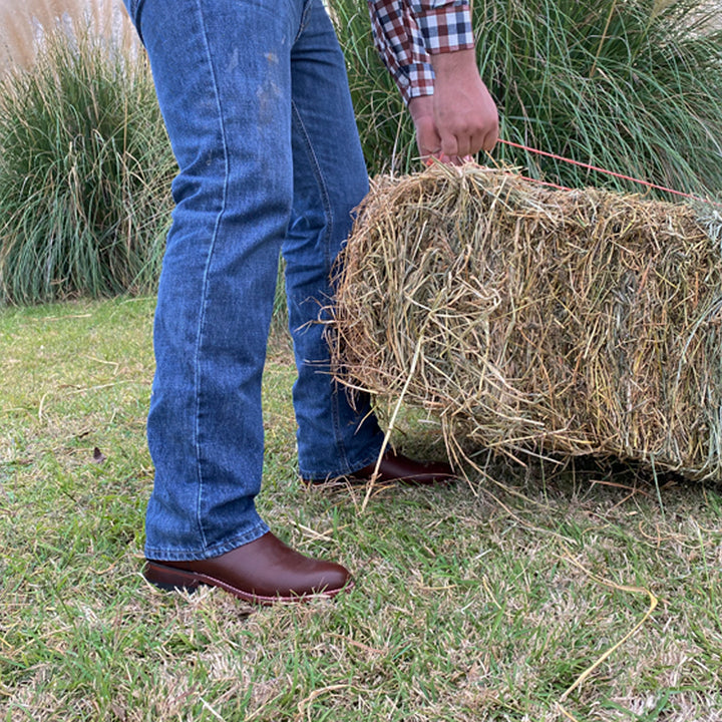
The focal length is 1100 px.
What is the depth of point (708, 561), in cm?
167.8
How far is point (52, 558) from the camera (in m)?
1.75
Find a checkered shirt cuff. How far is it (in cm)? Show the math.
Position in the image: (446, 29)
Edges: (419, 28), (472, 29)
Span in pixels = √((472 − 419)² + (29 − 28)²) = 53 px
True span ≈ 8.2 cm
Distance = focal length × true span / span in pixels = 1100 × 8.2 / 53 = 170.2 cm
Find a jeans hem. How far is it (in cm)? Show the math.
Position in the image: (208, 550)
Edges: (145, 558), (270, 529)
Span in pixels = √((270 − 145)² + (558 − 529)²) = 128 px
True span ≈ 18.7 cm
Distance = focal length × true span / span in pixels = 1100 × 18.7 / 128 = 160.7 cm
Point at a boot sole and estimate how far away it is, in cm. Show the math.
Position in the image: (204, 580)
Edges: (143, 576), (352, 588)
Span in pixels = √((352 − 143)² + (588 − 576)²) = 209 px
True span ≈ 30.8 cm
Distance = focal length × true span / span in pixels = 1100 × 30.8 / 209 = 162.1 cm
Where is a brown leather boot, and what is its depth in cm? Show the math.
Position in the image: (256, 574)
Edges: (143, 572), (350, 576)
Span in pixels = √((350 − 143)² + (576 − 572)²) = 207 px
True span ≈ 30.0 cm
Distance = focal length × true span / span in pixels = 1100 × 30.0 / 207 = 159.4 cm
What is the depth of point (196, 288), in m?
1.57
